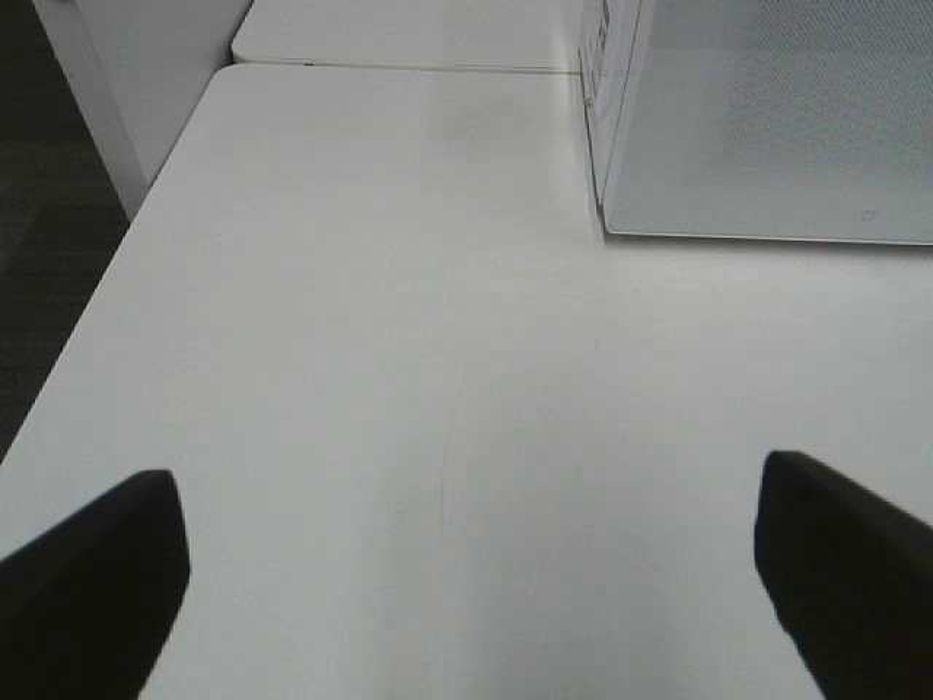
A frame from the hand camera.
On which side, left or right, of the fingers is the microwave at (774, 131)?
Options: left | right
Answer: right
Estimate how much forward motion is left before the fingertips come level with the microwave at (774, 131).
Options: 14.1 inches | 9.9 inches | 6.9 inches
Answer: 14.1 inches
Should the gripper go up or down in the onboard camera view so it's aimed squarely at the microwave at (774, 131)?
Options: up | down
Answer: up
